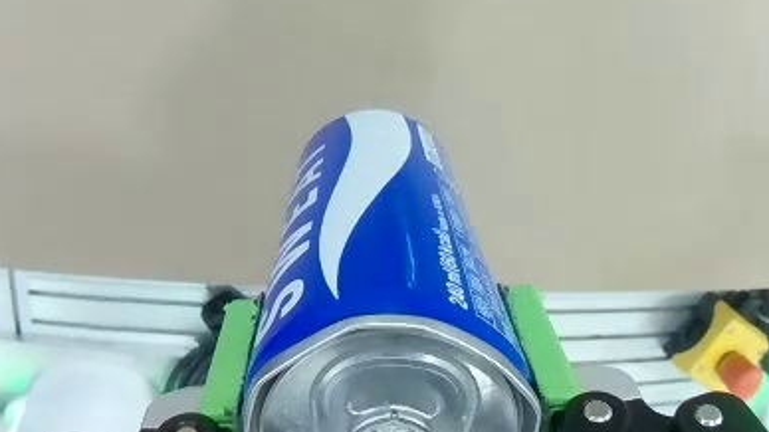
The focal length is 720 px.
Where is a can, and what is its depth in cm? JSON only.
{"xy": [389, 399], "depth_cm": 10.9}
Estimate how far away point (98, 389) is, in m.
0.590
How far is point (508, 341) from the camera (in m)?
0.110
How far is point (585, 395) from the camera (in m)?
0.108
